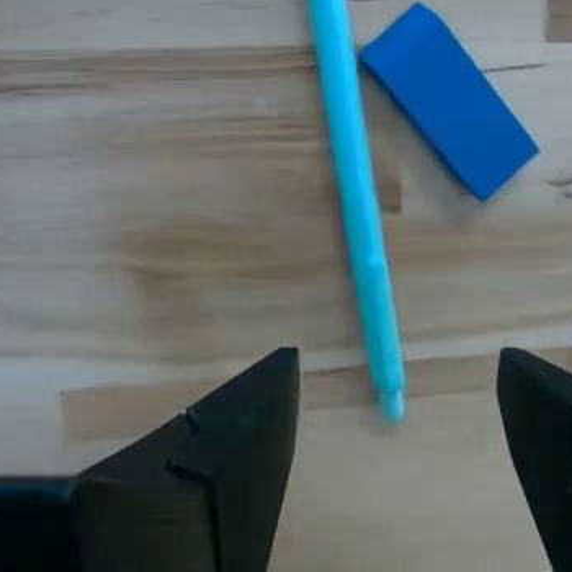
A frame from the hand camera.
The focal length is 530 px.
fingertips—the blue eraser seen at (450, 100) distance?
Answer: 7.4 cm.
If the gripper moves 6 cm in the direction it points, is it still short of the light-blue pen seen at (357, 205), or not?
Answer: No.
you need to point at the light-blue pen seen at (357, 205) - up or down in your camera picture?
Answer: Up.
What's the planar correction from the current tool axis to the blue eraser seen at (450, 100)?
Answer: Right by 1.3 cm; up by 5.3 cm.
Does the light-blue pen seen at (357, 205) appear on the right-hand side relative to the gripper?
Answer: No.
